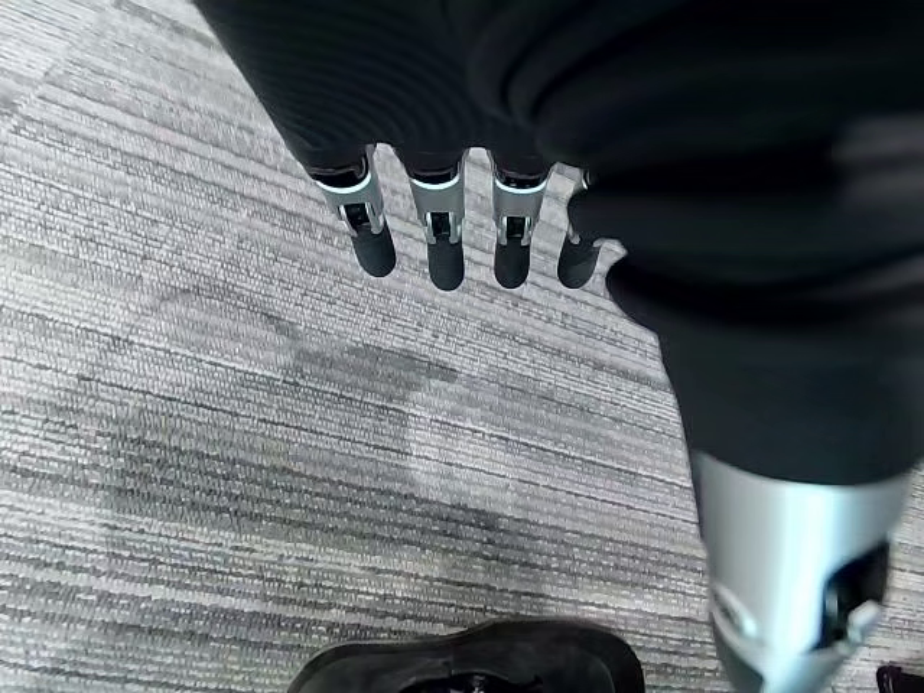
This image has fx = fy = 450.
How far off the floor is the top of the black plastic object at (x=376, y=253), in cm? Its top is 18.2 centimeters up.
